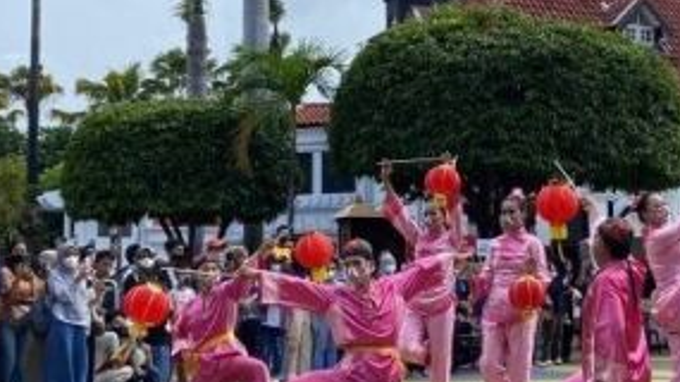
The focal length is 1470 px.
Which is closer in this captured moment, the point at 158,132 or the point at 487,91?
the point at 487,91

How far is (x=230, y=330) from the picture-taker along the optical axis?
42.1ft

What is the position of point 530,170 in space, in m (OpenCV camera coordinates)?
(3.27, -0.34, 25.06)

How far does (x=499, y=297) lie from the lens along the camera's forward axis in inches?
478

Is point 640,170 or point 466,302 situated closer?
point 466,302

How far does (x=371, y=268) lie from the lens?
36.6 ft

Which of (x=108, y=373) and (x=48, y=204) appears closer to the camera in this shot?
(x=108, y=373)

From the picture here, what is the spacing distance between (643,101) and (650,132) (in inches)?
23.0

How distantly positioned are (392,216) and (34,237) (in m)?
21.5

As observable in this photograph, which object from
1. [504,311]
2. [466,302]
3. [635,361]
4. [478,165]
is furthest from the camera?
[478,165]

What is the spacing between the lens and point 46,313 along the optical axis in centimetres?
1544

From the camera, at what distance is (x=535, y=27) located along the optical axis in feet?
85.6

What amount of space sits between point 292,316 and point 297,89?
935cm

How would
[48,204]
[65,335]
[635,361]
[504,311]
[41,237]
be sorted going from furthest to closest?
[48,204] → [41,237] → [65,335] → [504,311] → [635,361]

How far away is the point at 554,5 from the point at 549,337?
47.4 feet

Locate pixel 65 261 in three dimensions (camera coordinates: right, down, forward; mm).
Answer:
(-2770, 705, 15356)

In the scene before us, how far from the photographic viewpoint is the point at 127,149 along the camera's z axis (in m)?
33.8

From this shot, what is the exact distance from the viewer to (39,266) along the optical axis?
15955 mm

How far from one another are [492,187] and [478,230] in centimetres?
165

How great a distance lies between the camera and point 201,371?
1287 cm

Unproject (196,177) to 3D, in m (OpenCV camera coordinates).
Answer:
(-3.17, -0.30, 33.31)

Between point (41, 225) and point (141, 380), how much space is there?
17567 millimetres

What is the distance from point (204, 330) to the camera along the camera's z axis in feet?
42.0
